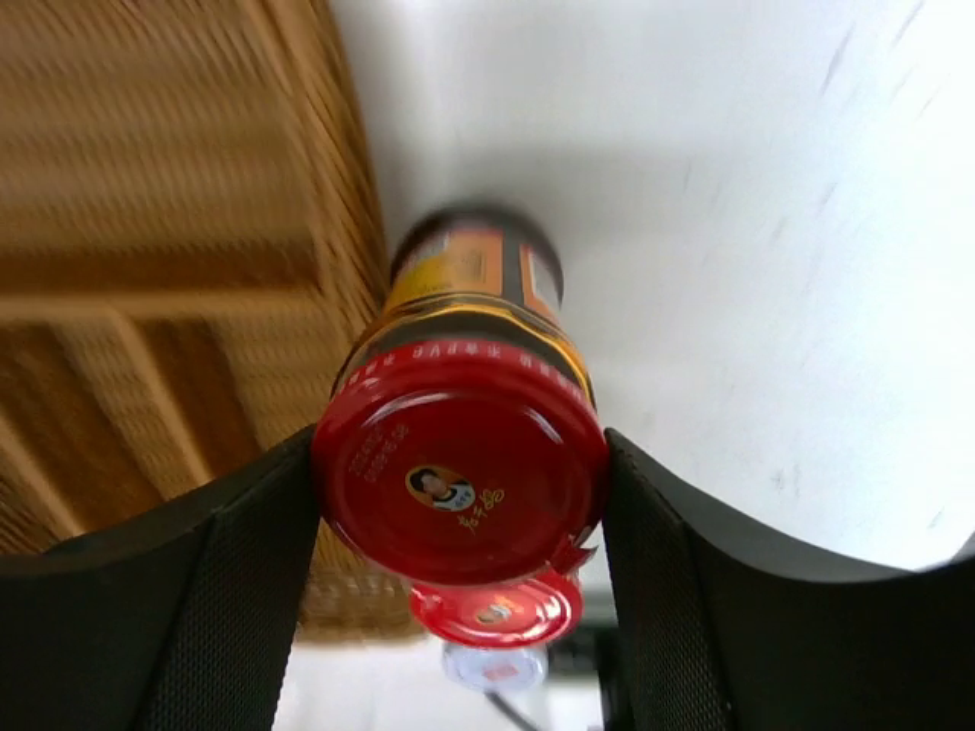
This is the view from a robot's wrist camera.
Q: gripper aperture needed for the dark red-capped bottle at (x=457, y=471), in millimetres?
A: Approx. 59 mm.
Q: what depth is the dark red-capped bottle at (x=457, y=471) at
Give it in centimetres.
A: Approx. 12.7 cm.
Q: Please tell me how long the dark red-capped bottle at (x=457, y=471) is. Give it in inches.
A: Approx. 7.0 in.
